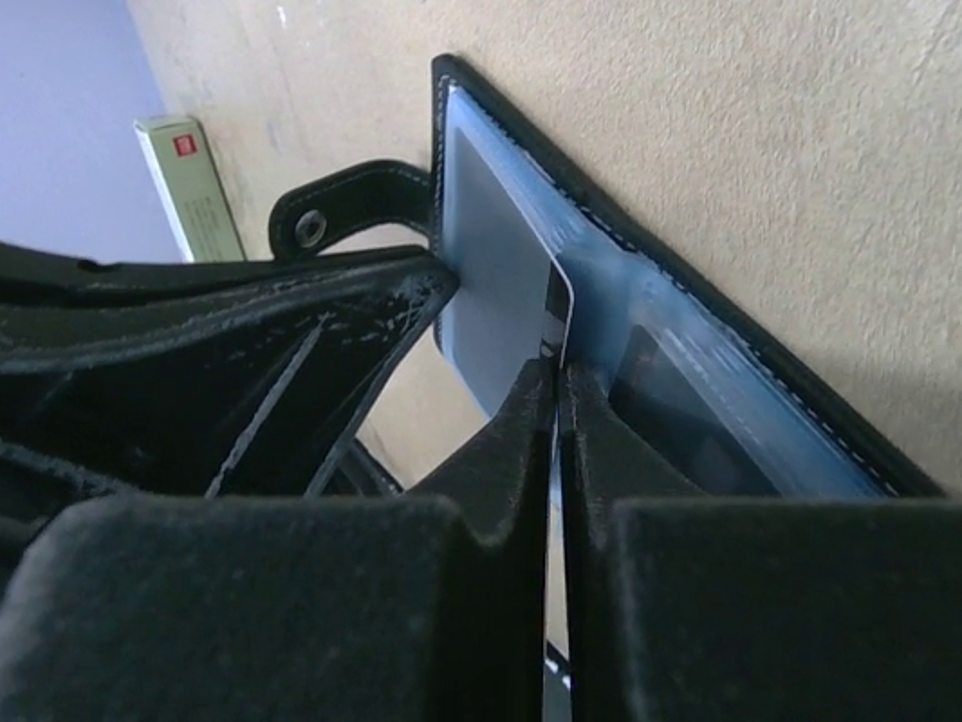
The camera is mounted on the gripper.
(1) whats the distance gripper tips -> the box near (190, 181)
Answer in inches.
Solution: roughly 16.6 in
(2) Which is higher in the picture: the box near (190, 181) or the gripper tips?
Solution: the box near (190, 181)
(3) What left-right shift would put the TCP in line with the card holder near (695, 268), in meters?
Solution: right by 0.024 m
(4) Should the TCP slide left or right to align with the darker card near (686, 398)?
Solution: right
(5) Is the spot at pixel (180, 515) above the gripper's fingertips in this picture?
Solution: no
